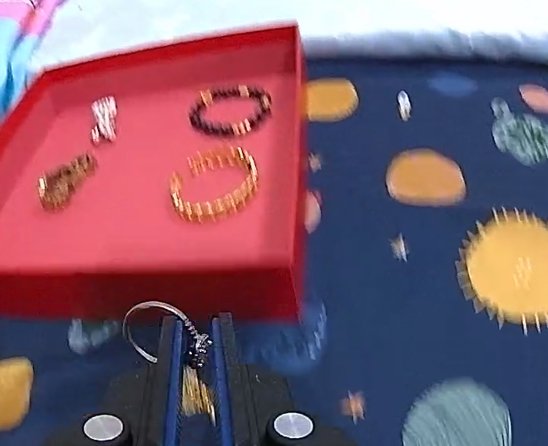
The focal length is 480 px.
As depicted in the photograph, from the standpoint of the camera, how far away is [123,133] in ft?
1.245

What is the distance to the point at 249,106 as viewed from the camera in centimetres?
37.3

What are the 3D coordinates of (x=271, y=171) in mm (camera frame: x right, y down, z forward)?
(-2, -34, 318)

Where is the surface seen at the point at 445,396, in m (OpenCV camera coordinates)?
(0.080, 0.077, 0.201)

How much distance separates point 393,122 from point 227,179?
12.6cm

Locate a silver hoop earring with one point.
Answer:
(146, 331)

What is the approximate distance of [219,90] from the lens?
388 millimetres

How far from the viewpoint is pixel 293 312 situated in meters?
0.231

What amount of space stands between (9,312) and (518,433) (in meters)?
0.283

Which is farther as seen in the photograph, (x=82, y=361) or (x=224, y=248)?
(x=224, y=248)

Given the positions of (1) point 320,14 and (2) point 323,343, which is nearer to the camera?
(2) point 323,343

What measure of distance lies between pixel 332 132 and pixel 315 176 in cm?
4.7

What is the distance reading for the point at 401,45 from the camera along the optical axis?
374 mm

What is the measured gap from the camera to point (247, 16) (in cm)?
41.8

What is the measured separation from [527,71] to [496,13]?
0.190ft

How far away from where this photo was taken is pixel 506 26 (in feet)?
1.154

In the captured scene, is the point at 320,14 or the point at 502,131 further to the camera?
the point at 320,14

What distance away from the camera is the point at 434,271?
246 millimetres
